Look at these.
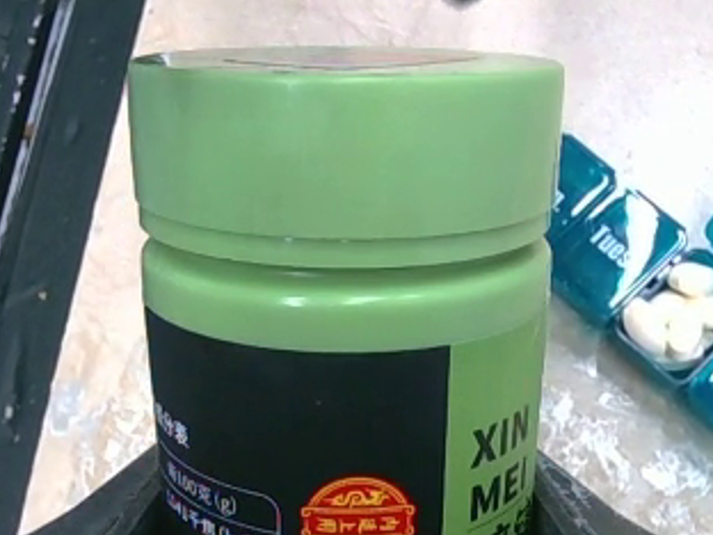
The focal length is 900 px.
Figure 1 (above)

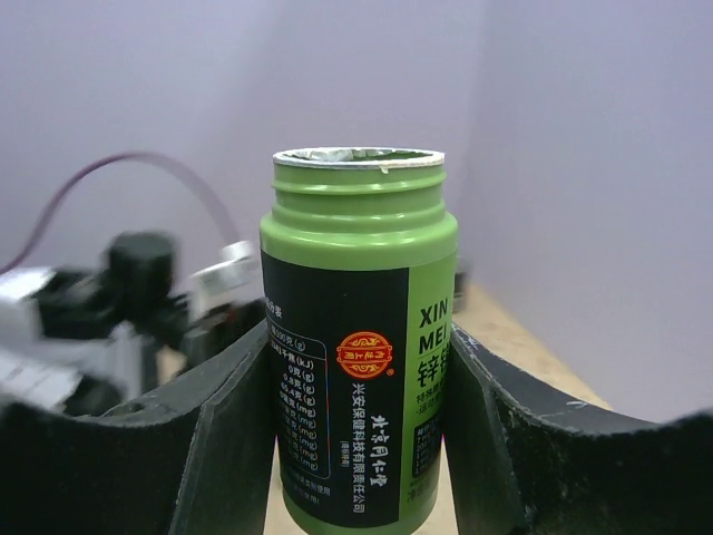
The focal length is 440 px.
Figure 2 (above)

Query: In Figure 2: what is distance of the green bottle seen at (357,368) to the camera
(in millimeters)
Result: 99
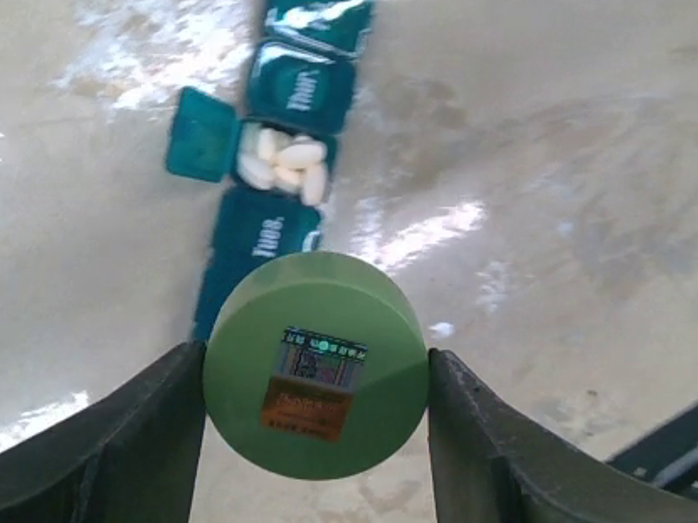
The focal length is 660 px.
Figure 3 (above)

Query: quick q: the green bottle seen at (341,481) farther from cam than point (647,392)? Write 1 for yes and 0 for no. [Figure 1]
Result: 0
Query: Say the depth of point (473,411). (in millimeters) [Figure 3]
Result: 101
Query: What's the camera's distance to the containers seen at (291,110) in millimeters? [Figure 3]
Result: 243
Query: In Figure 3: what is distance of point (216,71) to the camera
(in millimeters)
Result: 256
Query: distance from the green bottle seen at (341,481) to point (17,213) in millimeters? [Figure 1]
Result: 284
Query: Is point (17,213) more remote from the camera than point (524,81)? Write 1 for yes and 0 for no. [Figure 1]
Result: 1
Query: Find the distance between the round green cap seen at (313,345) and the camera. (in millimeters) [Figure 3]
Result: 136
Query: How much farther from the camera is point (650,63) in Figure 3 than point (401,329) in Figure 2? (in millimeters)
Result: 211
